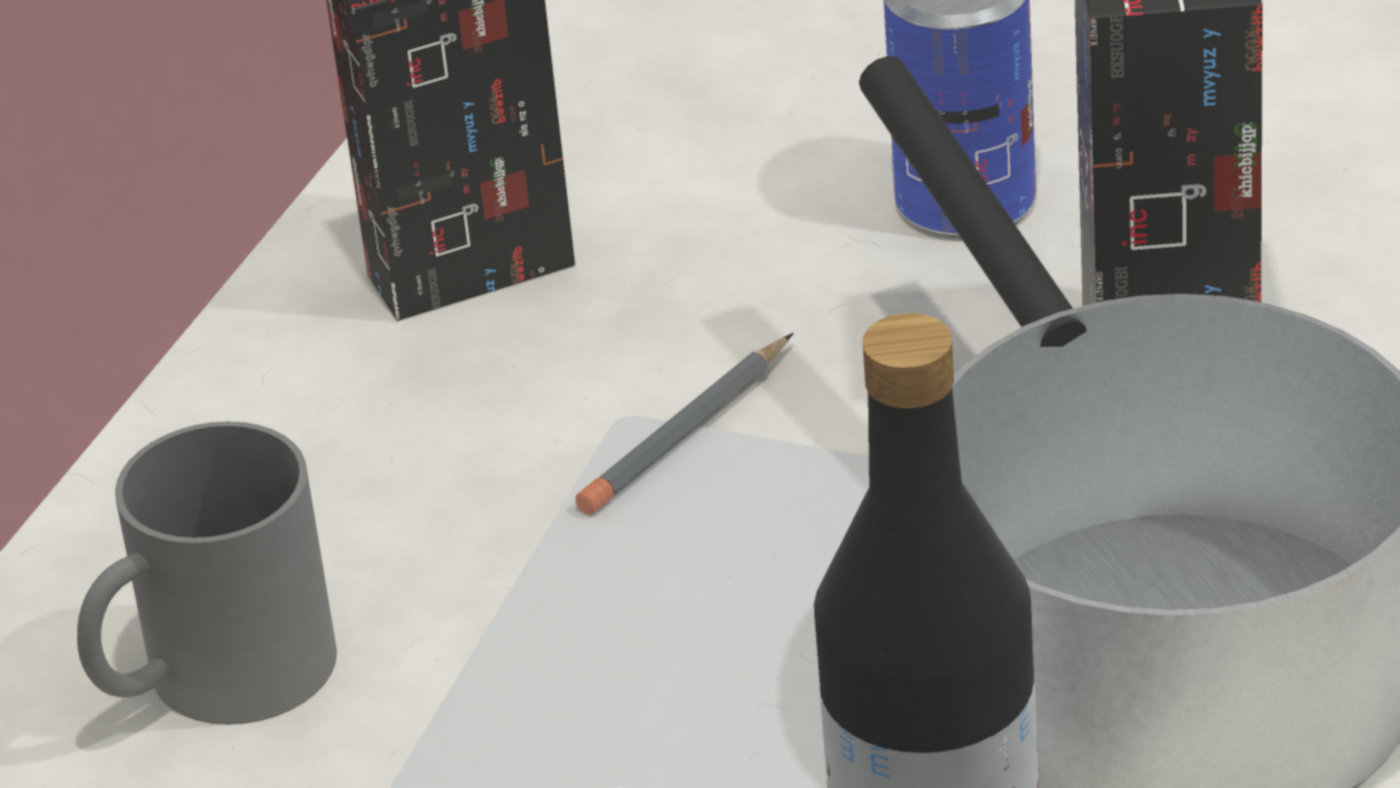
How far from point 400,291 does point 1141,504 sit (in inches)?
14.54

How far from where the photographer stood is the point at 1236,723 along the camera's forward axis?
1.64 m

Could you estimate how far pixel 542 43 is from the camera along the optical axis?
6.340ft

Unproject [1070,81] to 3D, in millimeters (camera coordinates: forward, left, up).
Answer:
(2100, -180, 151)

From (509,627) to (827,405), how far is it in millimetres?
196

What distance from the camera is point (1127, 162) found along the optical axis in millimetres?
1810

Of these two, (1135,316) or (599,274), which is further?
(599,274)

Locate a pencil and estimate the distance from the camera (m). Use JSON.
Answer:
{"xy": [677, 428], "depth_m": 1.889}

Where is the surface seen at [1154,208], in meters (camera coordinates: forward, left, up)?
(1.825, -0.191, 0.078)

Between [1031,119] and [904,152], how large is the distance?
0.16 meters

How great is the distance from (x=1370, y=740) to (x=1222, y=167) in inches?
10.50

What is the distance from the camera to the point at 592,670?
5.840ft

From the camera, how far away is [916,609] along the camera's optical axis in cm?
147.6

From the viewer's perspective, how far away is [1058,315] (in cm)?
175.6

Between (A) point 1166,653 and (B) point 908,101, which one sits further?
(B) point 908,101

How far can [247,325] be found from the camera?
199.2 cm

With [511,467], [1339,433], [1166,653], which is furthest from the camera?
[511,467]

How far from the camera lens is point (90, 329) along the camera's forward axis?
325.8 cm

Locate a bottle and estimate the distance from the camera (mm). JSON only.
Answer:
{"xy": [922, 598], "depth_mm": 1475}
